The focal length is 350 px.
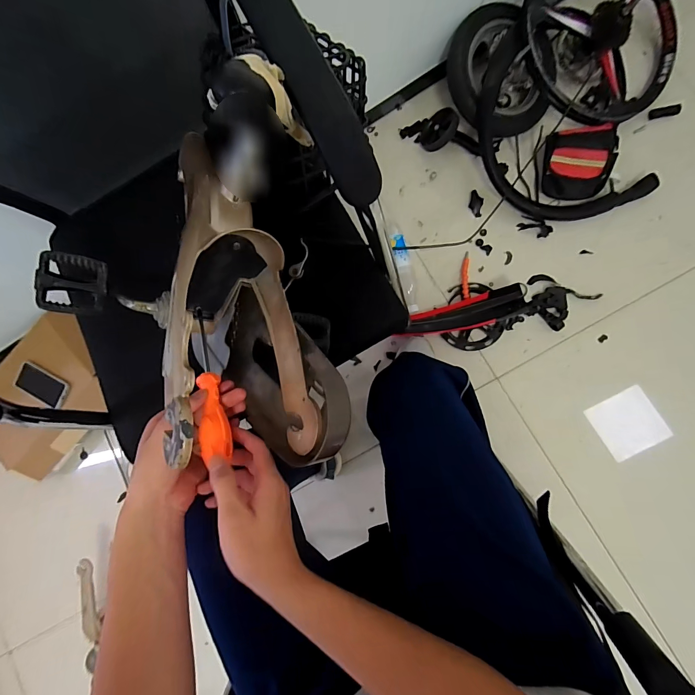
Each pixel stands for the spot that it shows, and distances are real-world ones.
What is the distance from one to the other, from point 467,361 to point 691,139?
31.42 inches

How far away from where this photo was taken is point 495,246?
921mm

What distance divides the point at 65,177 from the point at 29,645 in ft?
4.47

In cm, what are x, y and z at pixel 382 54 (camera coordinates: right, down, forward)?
(9.0, -75.8, 90.2)

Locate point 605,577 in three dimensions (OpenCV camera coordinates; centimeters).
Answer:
(58.0, 51.8, 78.6)

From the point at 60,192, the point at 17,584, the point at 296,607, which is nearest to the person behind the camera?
the point at 296,607

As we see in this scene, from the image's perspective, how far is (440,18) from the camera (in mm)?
864

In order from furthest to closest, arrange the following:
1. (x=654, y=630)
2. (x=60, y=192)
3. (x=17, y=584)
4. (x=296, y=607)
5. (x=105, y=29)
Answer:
(x=17, y=584), (x=654, y=630), (x=60, y=192), (x=105, y=29), (x=296, y=607)

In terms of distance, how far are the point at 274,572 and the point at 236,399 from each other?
0.17 m

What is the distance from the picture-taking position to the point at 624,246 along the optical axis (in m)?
0.87

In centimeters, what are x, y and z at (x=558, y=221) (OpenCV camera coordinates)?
(53.7, -32.2, 89.1)

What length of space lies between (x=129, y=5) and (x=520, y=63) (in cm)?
82.1

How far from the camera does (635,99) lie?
0.87m

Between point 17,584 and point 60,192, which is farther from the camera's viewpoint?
point 17,584

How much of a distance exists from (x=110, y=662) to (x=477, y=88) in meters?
1.19

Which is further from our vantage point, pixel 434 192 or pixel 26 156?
pixel 434 192

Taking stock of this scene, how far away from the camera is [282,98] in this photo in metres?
0.30

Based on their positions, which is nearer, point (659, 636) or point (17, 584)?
point (659, 636)

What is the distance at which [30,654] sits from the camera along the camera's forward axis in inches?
40.80

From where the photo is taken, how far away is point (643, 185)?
2.782 feet

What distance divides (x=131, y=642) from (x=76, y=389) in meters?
0.90

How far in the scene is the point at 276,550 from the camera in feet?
0.96

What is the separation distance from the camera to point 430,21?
863 mm
